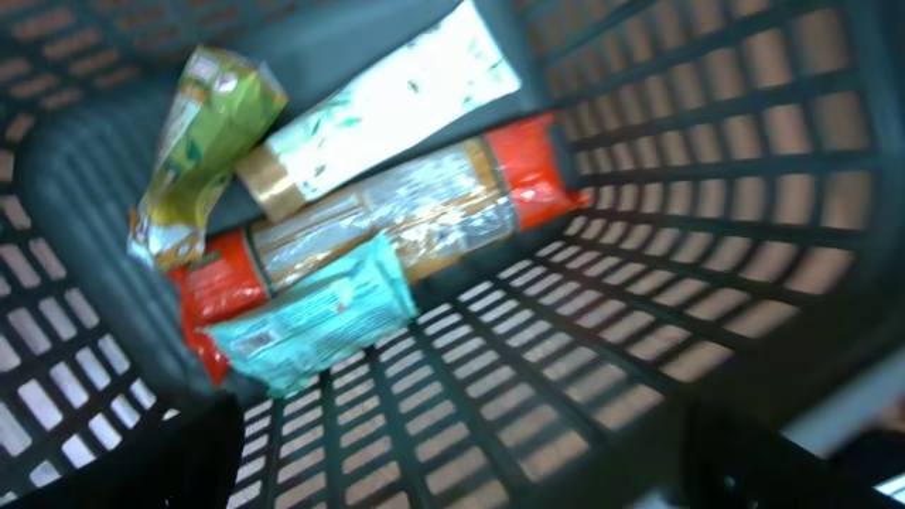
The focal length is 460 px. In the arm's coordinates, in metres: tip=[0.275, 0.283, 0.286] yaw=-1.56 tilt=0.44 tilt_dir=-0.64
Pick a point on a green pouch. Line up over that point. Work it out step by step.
Green pouch: at (198, 149)
Spot straight below the gripper: (363, 270)
Error right in the image ≈ -0.094 m
Error up in the image ≈ 0.075 m
Image right, in the arm's axes = (cos(yaw), sin(yaw)) = (cos(-1.56), sin(-1.56)) = (0.011, -1.000)
Image up, in the arm's axes = (-sin(yaw), cos(yaw)) = (1.000, 0.011)
Move = error right · image right + error up · image up = -0.094 · (0.011, -1.000) + 0.075 · (1.000, 0.011) = (0.074, 0.095) m
New position = tip + move = (0.275, 0.283) + (0.074, 0.095) = (0.349, 0.378) m
Distance to move = √(0.074² + 0.095²) = 0.120 m
Lined up to begin with (within 0.02 m)? 0.120 ≥ 0.02, so no
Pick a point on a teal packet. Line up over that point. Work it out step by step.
Teal packet: at (313, 318)
Spot straight below the gripper: (363, 270)
Error right in the image ≈ -0.032 m
Error up in the image ≈ -0.032 m
Image right, in the arm's axes = (cos(yaw), sin(yaw)) = (cos(-1.56), sin(-1.56)) = (0.011, -1.000)
Image up, in the arm's axes = (-sin(yaw), cos(yaw)) = (1.000, 0.011)
Move = error right · image right + error up · image up = -0.032 · (0.011, -1.000) + (-0.032) · (1.000, 0.011) = (-0.032, 0.032) m
New position = tip + move = (0.275, 0.283) + (-0.032, 0.032) = (0.243, 0.315) m
Distance to move = √((-0.032)² + 0.032²) = 0.045 m
Lined up to begin with (within 0.02 m)? 0.045 ≥ 0.02, so no
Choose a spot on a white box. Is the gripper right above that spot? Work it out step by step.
White box: at (389, 85)
Spot straight below the gripper: (363, 270)
Error right in the image ≈ 0.021 m
Error up in the image ≈ 0.125 m
Image right, in the arm's axes = (cos(yaw), sin(yaw)) = (cos(-1.56), sin(-1.56)) = (0.011, -1.000)
Image up, in the arm's axes = (-sin(yaw), cos(yaw)) = (1.000, 0.011)
Move = error right · image right + error up · image up = 0.021 · (0.011, -1.000) + 0.125 · (1.000, 0.011) = (0.125, -0.020) m
New position = tip + move = (0.275, 0.283) + (0.125, -0.020) = (0.400, 0.263) m
Distance to move = √(0.125² + (-0.020)²) = 0.127 m
Lined up (within 0.02 m)? 0.127 ≥ 0.02, so no
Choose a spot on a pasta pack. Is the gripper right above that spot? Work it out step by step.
Pasta pack: at (396, 212)
Spot straight below the gripper: (363, 270)
Error right in the image ≈ 0.025 m
Error up in the image ≈ 0.038 m
Image right, in the arm's axes = (cos(yaw), sin(yaw)) = (cos(-1.56), sin(-1.56)) = (0.011, -1.000)
Image up, in the arm's axes = (-sin(yaw), cos(yaw)) = (1.000, 0.011)
Move = error right · image right + error up · image up = 0.025 · (0.011, -1.000) + 0.038 · (1.000, 0.011) = (0.038, -0.025) m
New position = tip + move = (0.275, 0.283) + (0.038, -0.025) = (0.313, 0.258) m
Distance to move = √(0.038² + (-0.025)²) = 0.045 m
Lined up (within 0.02 m)? 0.045 ≥ 0.02, so no
